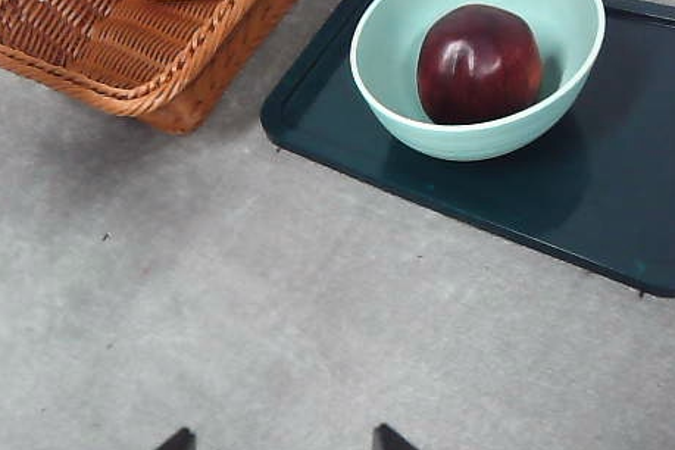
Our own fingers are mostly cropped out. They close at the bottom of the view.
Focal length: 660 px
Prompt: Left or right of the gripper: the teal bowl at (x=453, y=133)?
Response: Right

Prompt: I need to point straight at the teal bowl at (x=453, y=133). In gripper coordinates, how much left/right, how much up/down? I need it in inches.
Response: Right by 3.1in / up by 1.1in

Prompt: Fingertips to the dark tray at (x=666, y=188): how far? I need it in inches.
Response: 11.0in

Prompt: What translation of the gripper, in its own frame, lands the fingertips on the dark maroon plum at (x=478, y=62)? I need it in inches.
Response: Right by 3.7in / up by 2.3in / forward by 9.2in

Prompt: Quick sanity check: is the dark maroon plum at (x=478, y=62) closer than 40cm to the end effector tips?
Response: Yes

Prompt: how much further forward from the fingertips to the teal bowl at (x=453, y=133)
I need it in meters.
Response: 0.206m

